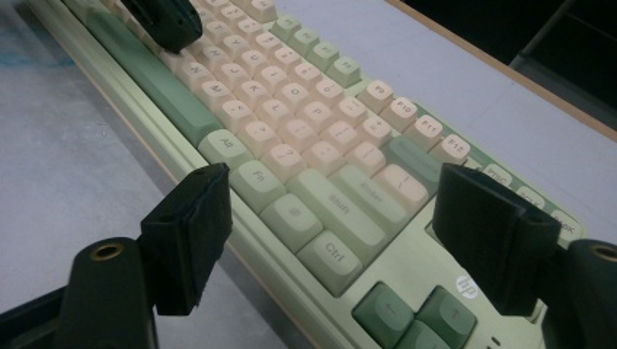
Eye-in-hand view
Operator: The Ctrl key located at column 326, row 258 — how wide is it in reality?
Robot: 0.021 m
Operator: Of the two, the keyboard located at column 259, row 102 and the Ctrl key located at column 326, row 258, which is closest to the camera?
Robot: The Ctrl key
